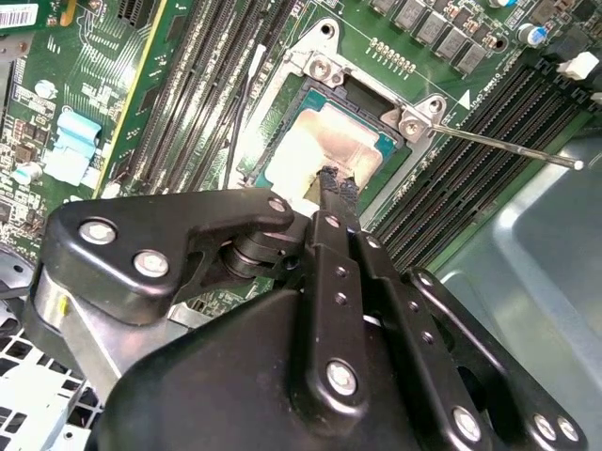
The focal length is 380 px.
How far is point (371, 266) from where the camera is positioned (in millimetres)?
111

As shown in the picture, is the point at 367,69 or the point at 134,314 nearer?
the point at 134,314

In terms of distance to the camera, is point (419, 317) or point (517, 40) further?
point (517, 40)

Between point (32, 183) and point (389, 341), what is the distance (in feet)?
0.627

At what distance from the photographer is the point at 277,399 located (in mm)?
60

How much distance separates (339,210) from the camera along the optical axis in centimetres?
14.0

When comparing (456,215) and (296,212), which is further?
(456,215)

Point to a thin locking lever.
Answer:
(508, 148)

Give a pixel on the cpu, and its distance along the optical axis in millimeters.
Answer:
[324,141], 162 millimeters

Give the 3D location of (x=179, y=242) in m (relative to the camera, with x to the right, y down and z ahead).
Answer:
(-0.025, 0.004, 0.078)

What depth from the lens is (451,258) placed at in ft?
0.661

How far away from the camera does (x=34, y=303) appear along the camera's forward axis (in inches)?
2.95

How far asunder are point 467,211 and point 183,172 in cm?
13.9

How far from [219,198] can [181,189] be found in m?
0.090

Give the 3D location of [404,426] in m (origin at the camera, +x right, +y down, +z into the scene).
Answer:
(0.019, 0.037, 0.068)

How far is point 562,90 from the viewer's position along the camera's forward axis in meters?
0.147

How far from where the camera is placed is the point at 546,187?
0.174 meters

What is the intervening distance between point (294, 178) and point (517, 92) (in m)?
0.102

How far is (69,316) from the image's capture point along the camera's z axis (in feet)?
0.226
